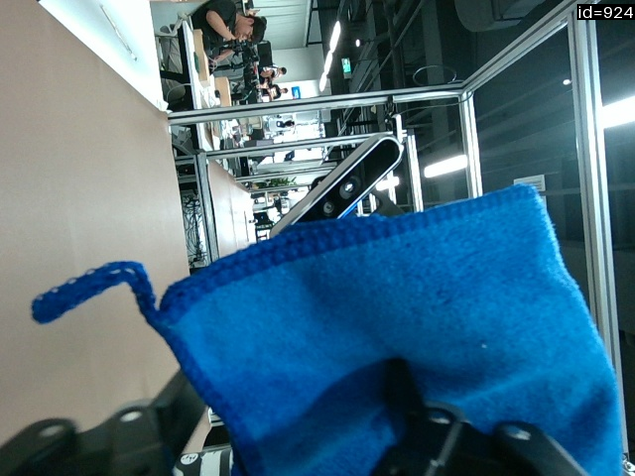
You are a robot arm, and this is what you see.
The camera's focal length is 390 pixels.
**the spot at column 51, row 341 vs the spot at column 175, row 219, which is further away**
spot at column 175, row 219

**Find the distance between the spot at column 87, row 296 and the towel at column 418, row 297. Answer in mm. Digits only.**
98

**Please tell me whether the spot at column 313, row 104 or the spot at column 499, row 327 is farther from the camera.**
spot at column 313, row 104

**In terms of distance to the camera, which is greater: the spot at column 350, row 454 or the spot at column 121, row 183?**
spot at column 121, row 183

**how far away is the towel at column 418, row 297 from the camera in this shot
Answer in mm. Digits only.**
124

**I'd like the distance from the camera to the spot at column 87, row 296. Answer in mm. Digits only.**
107

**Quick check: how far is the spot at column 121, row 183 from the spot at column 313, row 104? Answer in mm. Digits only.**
755

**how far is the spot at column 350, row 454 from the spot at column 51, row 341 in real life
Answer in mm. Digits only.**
643

